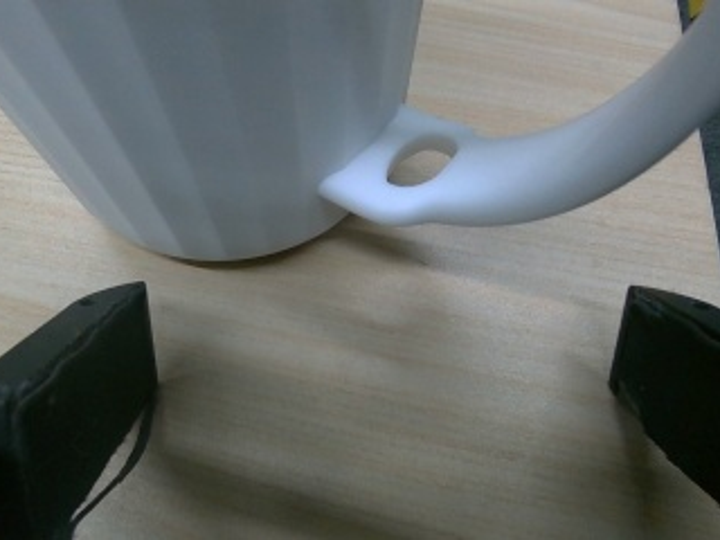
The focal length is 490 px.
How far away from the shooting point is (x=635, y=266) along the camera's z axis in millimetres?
116

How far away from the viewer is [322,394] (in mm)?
99

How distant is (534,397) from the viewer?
0.331ft

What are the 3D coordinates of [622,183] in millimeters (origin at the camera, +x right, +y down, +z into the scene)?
(32, -11, 62)

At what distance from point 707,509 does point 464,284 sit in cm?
6.1

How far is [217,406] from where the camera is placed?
0.097m

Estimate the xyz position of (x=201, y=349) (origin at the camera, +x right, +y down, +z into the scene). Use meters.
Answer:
(-0.034, 0.017, 0.102)

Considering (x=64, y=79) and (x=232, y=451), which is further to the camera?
(x=232, y=451)

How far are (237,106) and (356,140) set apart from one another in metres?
0.027

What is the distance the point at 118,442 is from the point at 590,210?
0.372 feet

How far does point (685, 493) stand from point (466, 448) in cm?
4.1

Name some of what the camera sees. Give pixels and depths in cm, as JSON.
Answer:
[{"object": "white ribbed mug", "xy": [201, 115], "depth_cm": 6.8}]

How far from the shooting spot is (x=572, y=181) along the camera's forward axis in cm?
6.4

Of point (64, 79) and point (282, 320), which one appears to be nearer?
point (64, 79)

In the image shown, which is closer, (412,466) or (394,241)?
(412,466)

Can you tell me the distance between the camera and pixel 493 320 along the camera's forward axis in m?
0.108

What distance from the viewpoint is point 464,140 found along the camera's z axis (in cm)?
9.0

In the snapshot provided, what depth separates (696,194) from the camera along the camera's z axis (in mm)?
125
